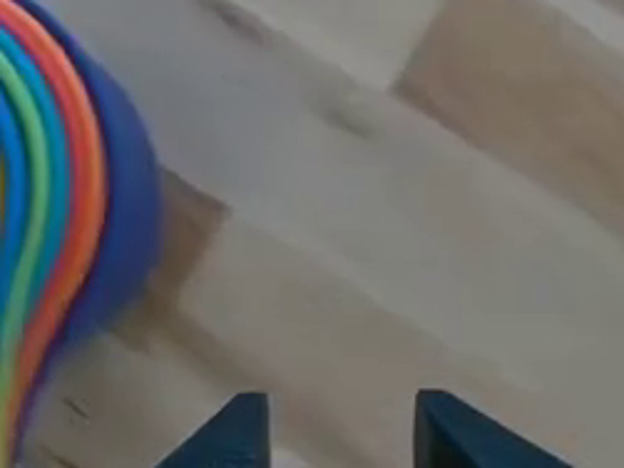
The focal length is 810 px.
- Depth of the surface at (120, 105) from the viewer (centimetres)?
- Somewhere near 17.7 cm.
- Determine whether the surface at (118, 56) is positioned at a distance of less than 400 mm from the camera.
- Yes.
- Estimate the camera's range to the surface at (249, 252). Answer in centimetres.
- Close to 20.4 cm.
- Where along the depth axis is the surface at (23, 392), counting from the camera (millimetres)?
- Maybe 147 mm.
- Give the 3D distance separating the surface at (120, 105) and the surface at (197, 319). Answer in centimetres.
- Just about 5.8 cm.
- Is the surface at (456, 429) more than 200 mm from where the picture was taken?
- No.
